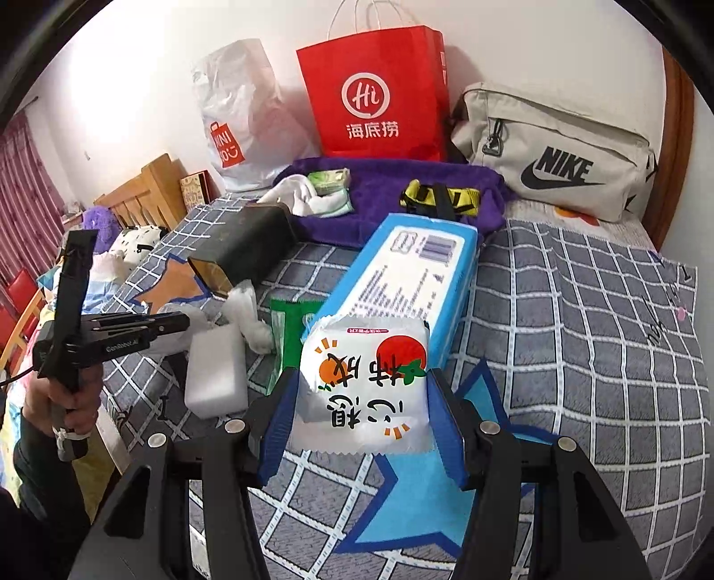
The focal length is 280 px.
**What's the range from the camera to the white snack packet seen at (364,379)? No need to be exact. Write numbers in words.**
eleven centimetres

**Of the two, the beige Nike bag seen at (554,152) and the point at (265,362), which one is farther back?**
the beige Nike bag seen at (554,152)

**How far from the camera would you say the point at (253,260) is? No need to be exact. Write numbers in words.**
twenty-nine centimetres

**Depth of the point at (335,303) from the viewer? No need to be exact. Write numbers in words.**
nineteen centimetres

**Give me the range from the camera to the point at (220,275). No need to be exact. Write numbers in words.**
twenty-seven centimetres

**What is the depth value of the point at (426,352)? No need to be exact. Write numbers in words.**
eleven centimetres

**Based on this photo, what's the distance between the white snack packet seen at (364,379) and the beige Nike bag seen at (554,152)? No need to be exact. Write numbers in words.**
forty-one centimetres

